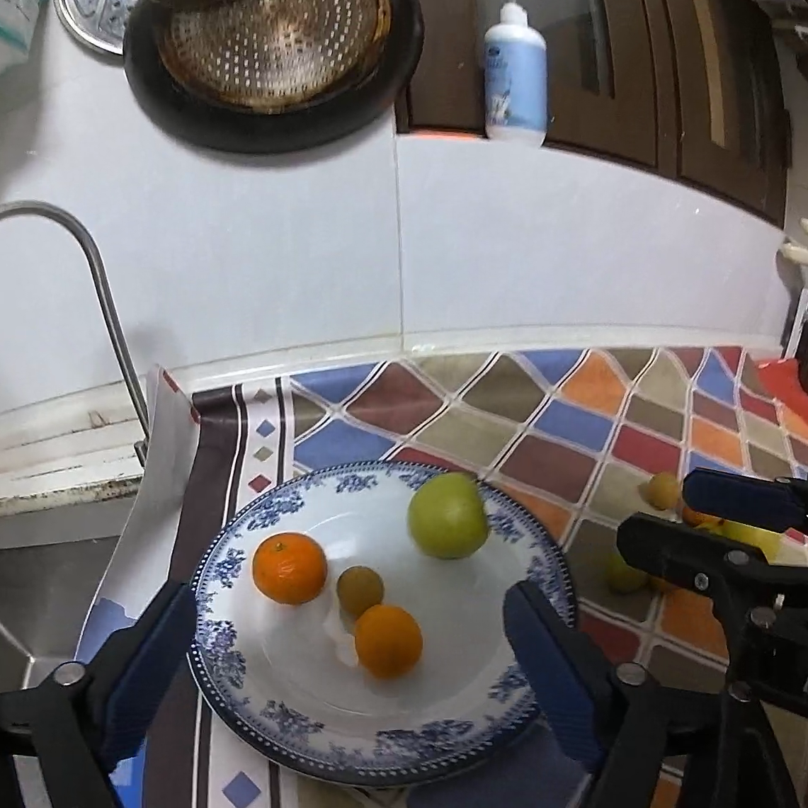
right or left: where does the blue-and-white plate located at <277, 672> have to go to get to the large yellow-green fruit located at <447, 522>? Right.
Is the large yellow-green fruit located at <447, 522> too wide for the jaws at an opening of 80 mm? No.
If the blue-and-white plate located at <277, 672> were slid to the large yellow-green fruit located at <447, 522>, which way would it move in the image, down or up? Up.
